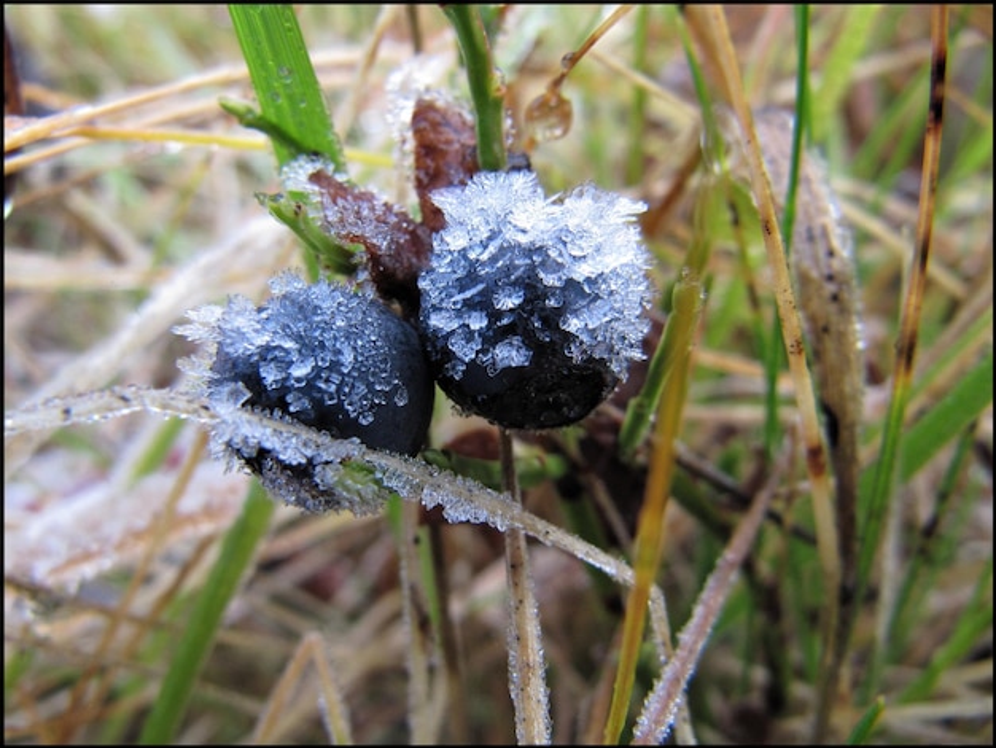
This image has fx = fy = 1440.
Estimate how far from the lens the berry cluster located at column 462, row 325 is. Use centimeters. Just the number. 5.1
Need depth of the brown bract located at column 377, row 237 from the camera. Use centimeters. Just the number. 5.6
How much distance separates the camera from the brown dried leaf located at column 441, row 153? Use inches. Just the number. 2.4
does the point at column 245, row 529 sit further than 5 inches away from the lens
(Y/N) N
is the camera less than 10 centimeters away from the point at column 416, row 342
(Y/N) Y
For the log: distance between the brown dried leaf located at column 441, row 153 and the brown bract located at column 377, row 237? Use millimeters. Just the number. 7
